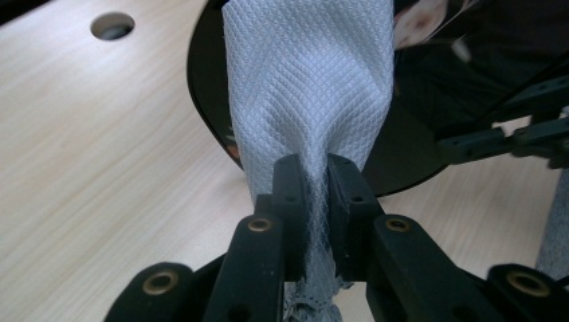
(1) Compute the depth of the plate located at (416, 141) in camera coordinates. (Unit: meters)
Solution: approximately 0.205 m
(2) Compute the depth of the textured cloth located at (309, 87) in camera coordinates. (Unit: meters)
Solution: approximately 0.102 m
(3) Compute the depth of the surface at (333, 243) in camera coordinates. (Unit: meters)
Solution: approximately 0.088 m
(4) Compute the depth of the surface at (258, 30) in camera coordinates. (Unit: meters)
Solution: approximately 0.101 m
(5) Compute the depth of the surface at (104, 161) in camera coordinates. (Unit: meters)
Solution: approximately 0.273 m
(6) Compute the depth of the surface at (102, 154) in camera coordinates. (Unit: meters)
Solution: approximately 0.276 m
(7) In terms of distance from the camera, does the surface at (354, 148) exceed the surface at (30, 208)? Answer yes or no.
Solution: no
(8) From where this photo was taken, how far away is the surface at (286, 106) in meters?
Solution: approximately 0.104 m
